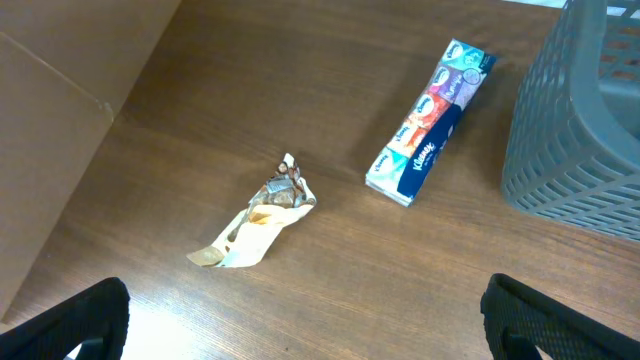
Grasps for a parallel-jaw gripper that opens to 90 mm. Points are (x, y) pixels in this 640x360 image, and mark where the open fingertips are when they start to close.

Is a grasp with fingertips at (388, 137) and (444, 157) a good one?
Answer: No

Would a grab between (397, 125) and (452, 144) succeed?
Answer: Yes

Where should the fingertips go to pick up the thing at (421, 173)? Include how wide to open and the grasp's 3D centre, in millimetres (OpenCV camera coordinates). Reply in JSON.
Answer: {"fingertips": [[405, 111], [458, 137]], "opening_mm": 90, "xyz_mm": [169, -88, 498]}

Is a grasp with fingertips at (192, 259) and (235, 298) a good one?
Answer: No

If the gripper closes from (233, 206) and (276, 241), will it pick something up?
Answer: Yes

